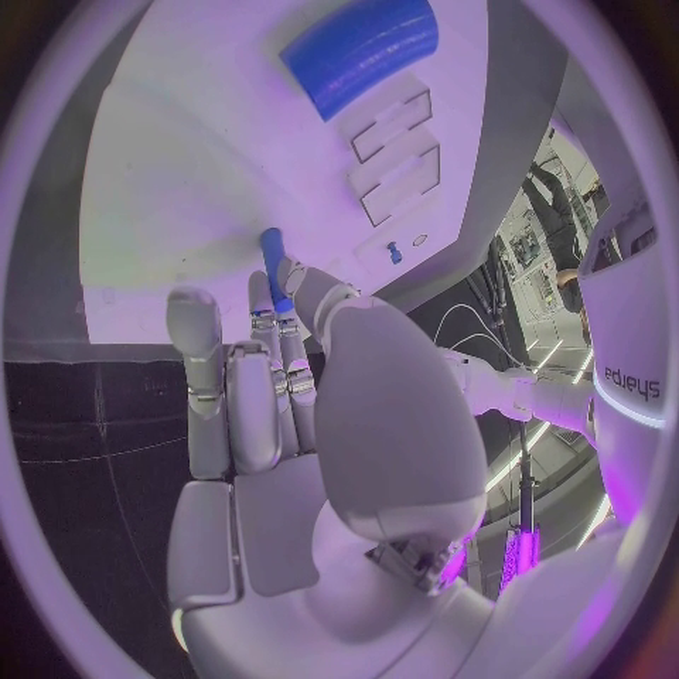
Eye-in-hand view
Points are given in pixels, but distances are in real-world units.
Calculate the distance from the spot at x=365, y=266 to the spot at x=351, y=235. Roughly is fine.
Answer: roughly 71 millimeters
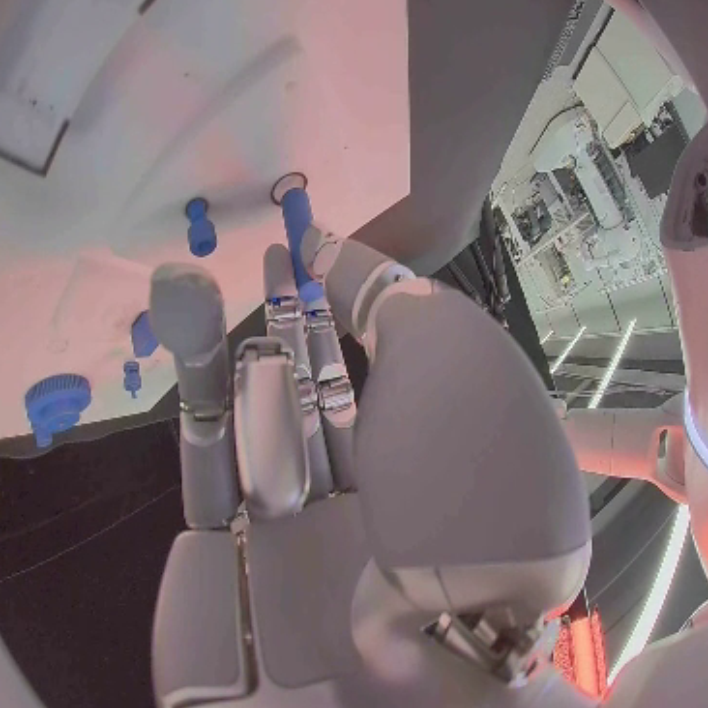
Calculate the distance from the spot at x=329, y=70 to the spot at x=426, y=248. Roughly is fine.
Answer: roughly 359 millimeters
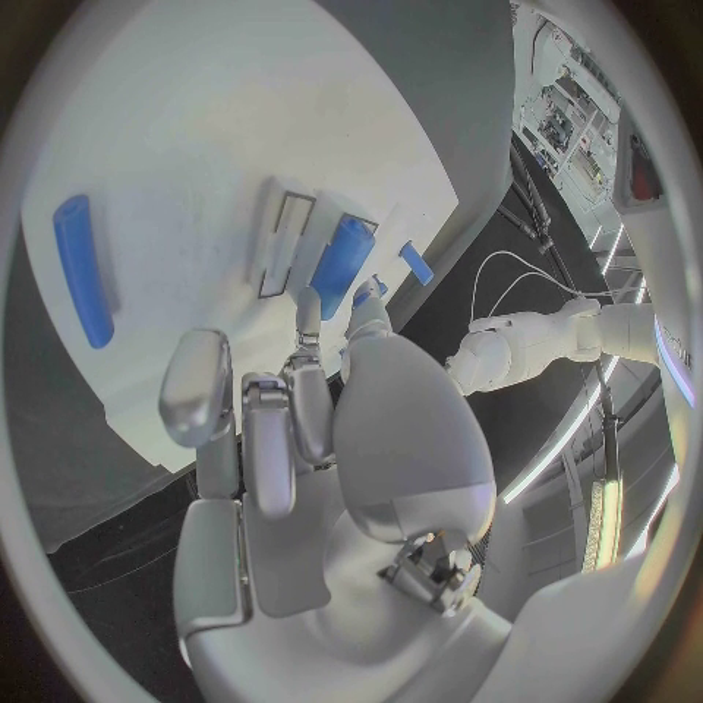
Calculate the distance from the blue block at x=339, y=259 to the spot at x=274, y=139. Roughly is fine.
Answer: roughly 66 millimeters
